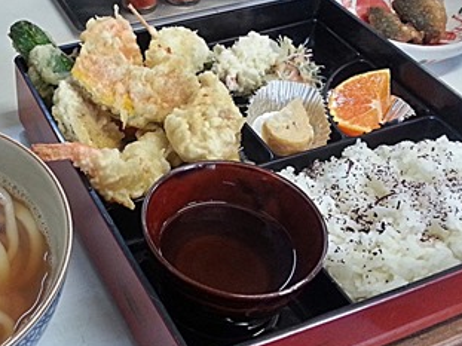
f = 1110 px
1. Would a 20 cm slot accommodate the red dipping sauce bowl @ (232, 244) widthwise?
yes
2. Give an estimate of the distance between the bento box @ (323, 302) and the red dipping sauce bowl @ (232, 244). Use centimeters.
5.4 cm
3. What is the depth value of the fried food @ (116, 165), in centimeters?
57.9 cm
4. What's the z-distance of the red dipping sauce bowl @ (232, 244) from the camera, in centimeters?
57.2 cm
